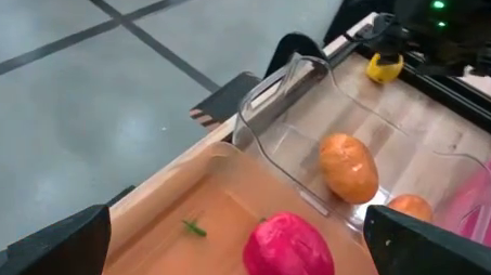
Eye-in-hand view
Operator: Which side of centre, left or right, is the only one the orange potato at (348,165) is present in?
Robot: right
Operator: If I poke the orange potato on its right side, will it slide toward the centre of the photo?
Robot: yes
